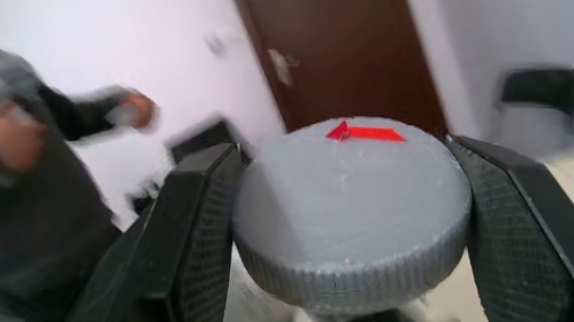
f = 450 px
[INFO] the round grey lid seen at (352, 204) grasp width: 4.6 centimetres
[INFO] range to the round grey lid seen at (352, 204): 8.7 centimetres
